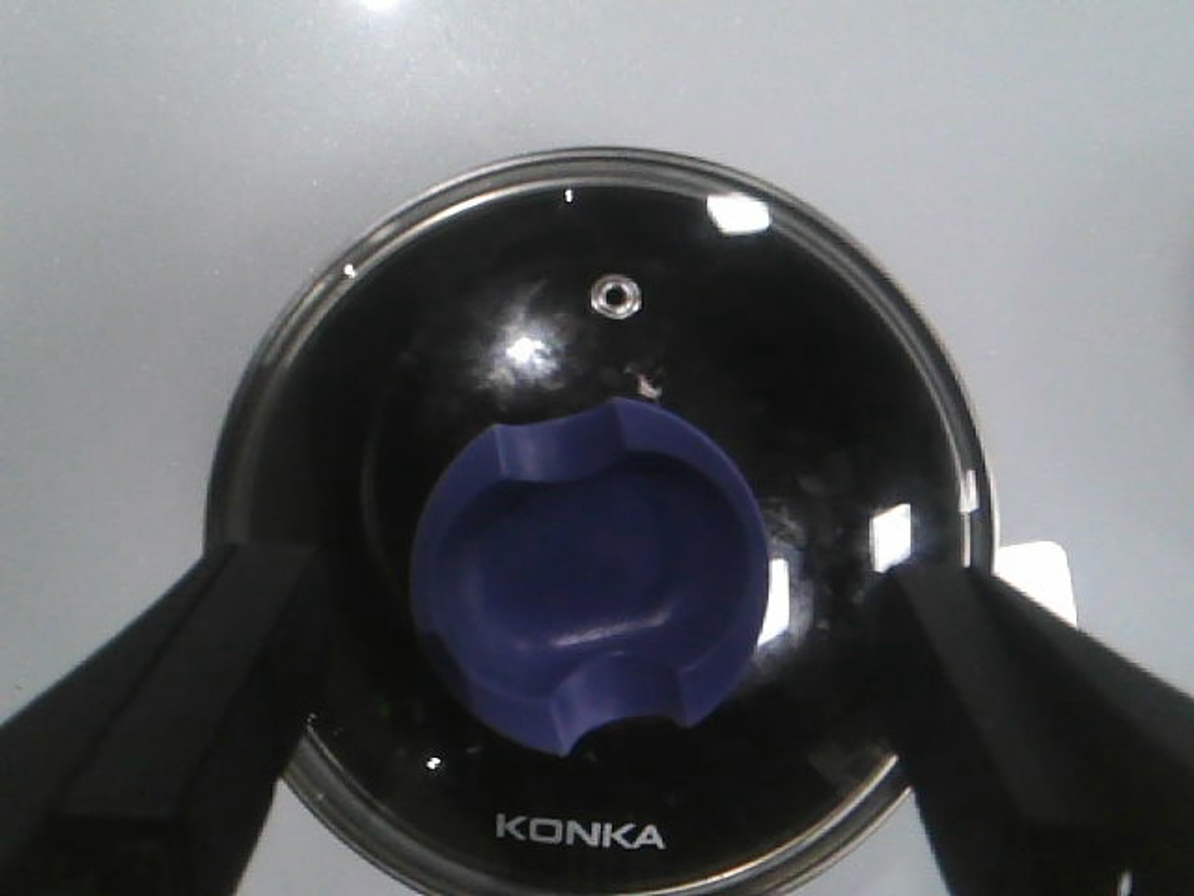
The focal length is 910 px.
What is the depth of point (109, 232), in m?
0.293
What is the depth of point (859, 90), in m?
0.288
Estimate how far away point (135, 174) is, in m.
0.293
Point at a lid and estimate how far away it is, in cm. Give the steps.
Pixel: (749, 794)
Edges: (209, 521), (991, 521)
Size in pixels = 991 - 209 = 782 px
Physical size ≈ 16.9 cm
Depth = focal length · physical size / size in pixels = 910 · 16.9 / 782 = 19.7 cm
